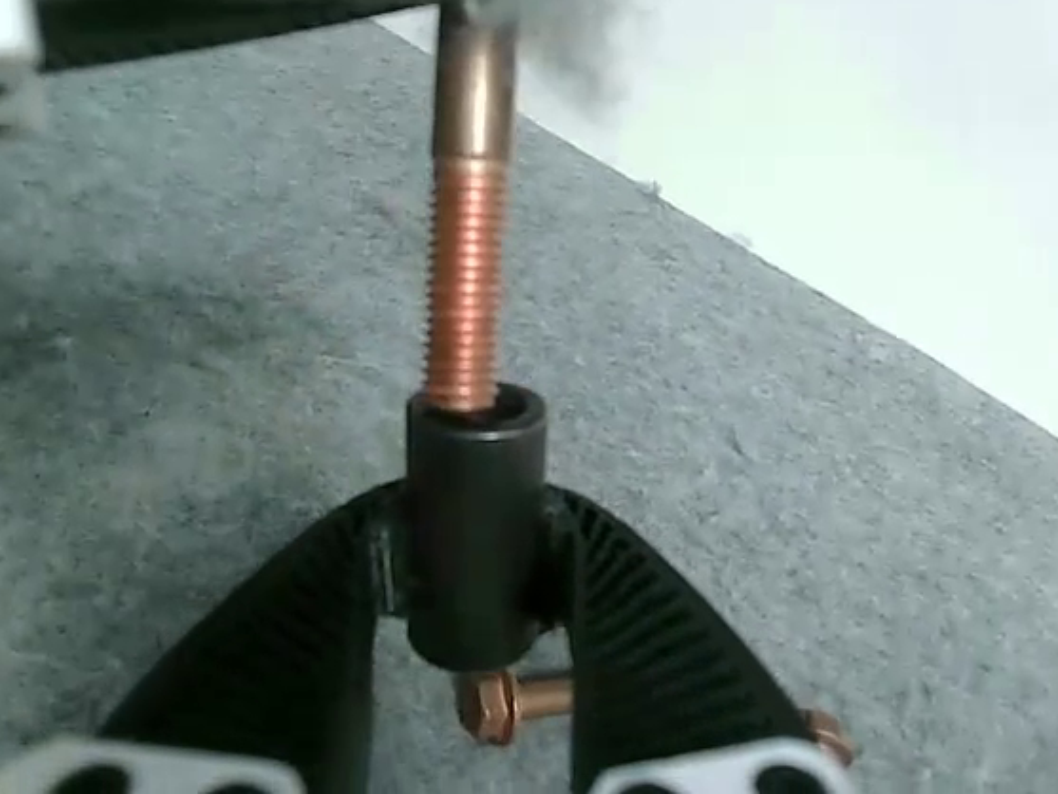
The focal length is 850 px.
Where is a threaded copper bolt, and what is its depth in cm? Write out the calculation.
Position in the image: (473, 90)
Endpoints: (457, 410), (479, 22)
Apparent span = sqrt((479 - 457)^2 + (410 - 22)^2) = 389 px
Physical span ≈ 4.9 cm
Distance = focal length * physical span / apparent span = 850 * 4.9 / 389 = 10.7 cm
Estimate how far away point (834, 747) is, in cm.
22.7
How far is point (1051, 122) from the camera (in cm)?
38.4
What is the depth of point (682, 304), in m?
0.415
